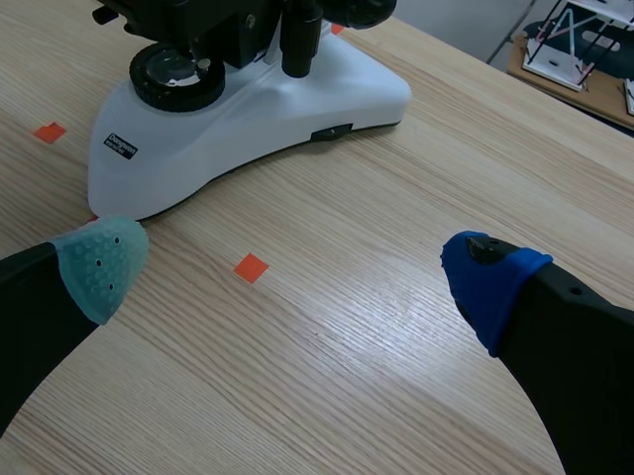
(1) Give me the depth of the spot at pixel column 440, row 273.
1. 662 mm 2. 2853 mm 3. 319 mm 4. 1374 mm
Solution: 3
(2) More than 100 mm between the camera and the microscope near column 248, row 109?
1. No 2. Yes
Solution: 2
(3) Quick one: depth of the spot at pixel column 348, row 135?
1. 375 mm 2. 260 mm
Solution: 1
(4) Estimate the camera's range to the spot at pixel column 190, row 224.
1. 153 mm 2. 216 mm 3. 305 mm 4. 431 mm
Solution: 3
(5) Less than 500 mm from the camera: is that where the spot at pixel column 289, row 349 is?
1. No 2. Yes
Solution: 2
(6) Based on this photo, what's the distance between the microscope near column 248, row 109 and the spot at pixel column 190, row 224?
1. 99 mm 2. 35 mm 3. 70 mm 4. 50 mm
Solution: 1
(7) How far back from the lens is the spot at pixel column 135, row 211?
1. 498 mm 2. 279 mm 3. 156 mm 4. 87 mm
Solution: 2
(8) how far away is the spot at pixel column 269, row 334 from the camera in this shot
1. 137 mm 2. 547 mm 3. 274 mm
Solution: 3
